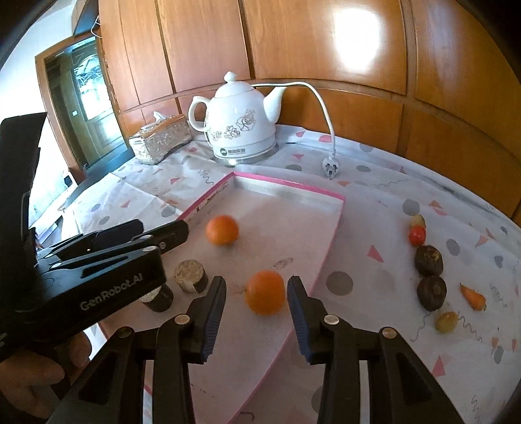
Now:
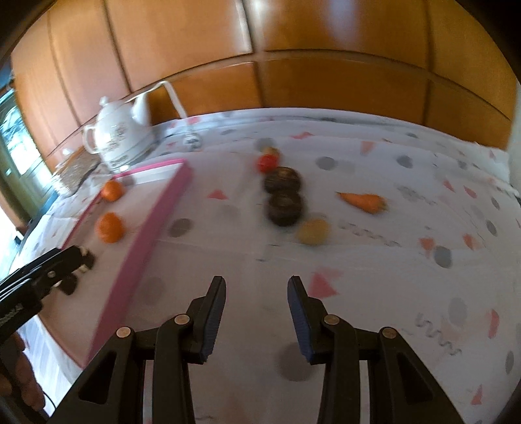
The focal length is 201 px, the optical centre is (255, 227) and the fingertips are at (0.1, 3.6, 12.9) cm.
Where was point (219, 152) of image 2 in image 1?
[366, 197]
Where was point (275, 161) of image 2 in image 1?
[424, 236]
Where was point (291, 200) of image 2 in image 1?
[439, 288]
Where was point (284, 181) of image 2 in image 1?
[436, 267]
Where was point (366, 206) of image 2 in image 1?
[474, 303]
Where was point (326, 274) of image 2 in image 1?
[444, 358]
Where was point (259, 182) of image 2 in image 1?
[408, 252]
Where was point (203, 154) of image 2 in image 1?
[349, 190]
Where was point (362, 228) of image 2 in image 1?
[467, 321]
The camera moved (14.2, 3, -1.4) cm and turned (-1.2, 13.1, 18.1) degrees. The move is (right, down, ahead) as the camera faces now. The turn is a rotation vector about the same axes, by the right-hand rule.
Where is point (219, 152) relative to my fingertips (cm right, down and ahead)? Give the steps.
Match in image 1: (366, 197)
Lens distortion: too large to triangulate
Depth by eye: about 30.9 cm
Right of the camera: about -5.9 cm
Down from the camera: about -12.2 cm
From the fingertips = (right, down, depth) - fingertips = (-5.9, -12.2, 30.9) - (0.1, 3.6, 12.9) = (-6.0, -15.8, 18.0) cm
Between the fingers? no
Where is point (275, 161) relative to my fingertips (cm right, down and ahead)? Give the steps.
Match in image 1: (424, 236)
Lens distortion: too large to triangulate
Depth by eye: about 25.6 cm
Right of the camera: about 2.7 cm
Down from the camera: about -8.7 cm
From the fingertips = (right, down, depth) - fingertips = (2.7, -8.7, 25.6) - (0.1, 3.6, 12.9) = (2.6, -12.3, 12.7) cm
Between the fingers? no
